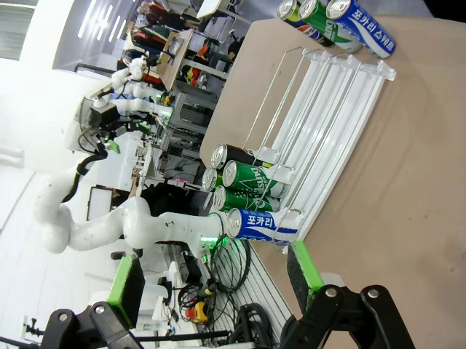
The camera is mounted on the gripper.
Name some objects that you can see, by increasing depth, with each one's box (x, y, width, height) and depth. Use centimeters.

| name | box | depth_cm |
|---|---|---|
| blue and white can | [326, 0, 70, 58] | 30.9 |
| green can | [299, 0, 63, 53] | 37.1 |
| blue and white can | [226, 209, 72, 36] | 42.8 |
| black can | [277, 0, 57, 47] | 43.8 |
| green can | [223, 160, 66, 38] | 48.5 |
| green can | [213, 185, 67, 27] | 49.4 |
| black can | [211, 143, 62, 26] | 53.7 |
| green can | [202, 167, 20, 24] | 55.4 |

